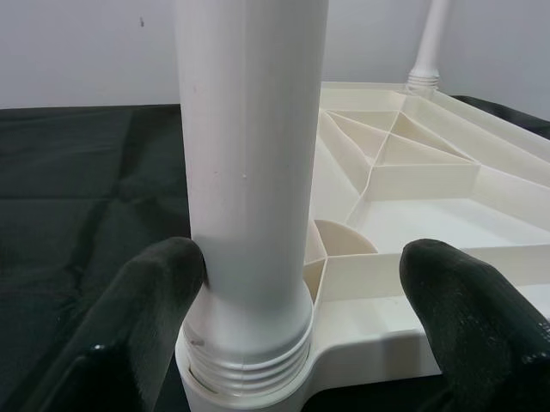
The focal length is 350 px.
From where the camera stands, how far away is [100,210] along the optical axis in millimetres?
238

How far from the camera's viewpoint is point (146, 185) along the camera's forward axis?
273 mm

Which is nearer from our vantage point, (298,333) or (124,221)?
(298,333)

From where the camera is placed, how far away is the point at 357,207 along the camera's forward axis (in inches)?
10.03

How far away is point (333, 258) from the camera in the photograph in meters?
0.143

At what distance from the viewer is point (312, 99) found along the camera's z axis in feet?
0.261

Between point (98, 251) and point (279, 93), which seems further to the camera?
point (98, 251)

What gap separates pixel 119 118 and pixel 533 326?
17.40 inches

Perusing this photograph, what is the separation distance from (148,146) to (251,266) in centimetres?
28.8

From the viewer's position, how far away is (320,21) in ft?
0.239

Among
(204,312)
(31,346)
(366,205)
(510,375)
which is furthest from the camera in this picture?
(366,205)

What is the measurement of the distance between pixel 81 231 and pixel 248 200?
17.7 cm

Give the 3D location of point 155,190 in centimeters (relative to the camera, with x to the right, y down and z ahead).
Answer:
(-9.3, -1.2, 26.6)

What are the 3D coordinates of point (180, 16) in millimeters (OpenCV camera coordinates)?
(-20, -39, 71)

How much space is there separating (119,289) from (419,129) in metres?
0.409

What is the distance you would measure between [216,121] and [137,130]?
346 millimetres

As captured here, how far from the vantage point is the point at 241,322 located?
0.102 metres

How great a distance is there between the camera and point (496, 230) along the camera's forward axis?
0.246 meters

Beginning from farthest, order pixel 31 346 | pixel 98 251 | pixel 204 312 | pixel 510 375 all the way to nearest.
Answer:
pixel 98 251
pixel 31 346
pixel 204 312
pixel 510 375

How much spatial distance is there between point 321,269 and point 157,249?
0.255ft

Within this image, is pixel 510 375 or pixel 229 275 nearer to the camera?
pixel 510 375

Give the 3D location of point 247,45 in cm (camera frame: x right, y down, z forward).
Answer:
(-0.6, -3.1, 6.8)

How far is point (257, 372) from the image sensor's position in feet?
0.339
